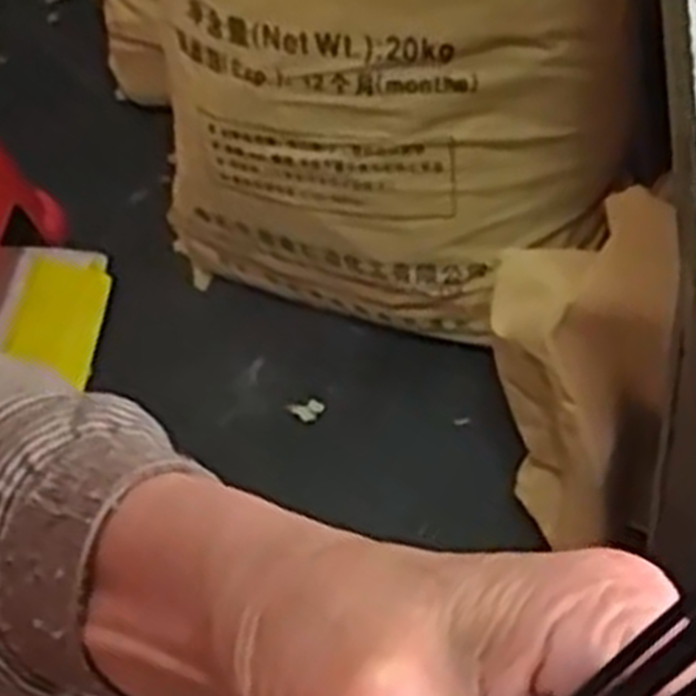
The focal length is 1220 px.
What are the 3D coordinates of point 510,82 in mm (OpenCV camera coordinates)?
(154, -242, 1166)

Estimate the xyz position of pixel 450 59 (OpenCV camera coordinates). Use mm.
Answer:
(96, -256, 1145)

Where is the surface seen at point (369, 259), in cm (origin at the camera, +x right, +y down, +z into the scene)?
(2.5, -8.8, 129.4)

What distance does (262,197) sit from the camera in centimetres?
130.1

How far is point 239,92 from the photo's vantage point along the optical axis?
1.219 meters

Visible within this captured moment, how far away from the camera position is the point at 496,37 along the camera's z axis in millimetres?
1133

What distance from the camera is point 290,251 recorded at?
134.7cm

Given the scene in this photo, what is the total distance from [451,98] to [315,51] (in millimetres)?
129

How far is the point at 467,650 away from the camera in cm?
21.2

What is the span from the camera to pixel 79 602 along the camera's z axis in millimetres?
294

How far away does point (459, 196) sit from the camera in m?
1.239

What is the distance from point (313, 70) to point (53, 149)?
33.39 inches

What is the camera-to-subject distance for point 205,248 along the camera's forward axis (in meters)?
1.449

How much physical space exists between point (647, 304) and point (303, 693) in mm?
656

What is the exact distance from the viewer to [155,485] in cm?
29.7

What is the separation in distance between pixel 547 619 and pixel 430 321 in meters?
1.128

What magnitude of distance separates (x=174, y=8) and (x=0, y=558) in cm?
99.5
